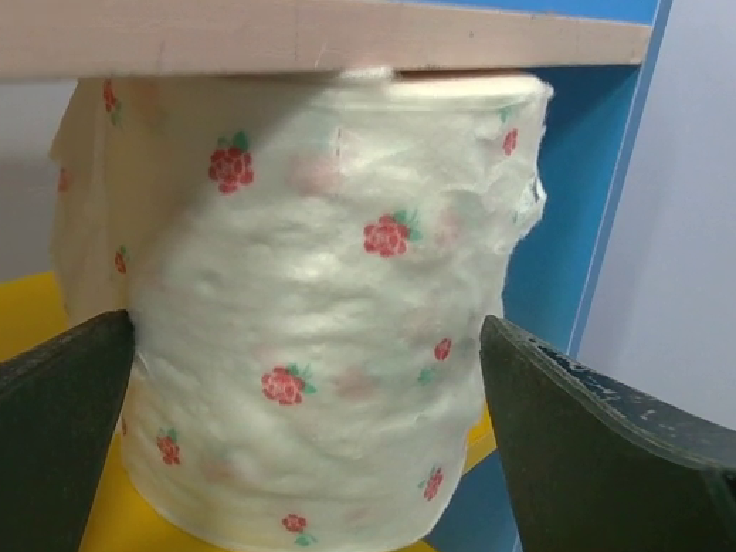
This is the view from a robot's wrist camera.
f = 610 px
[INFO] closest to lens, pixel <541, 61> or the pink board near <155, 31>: pink board near <155, 31>
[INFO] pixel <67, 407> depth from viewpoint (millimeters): 110
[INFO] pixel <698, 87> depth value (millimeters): 415
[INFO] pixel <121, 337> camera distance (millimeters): 138
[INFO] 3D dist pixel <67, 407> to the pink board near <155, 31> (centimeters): 7.1
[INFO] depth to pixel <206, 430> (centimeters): 13.6
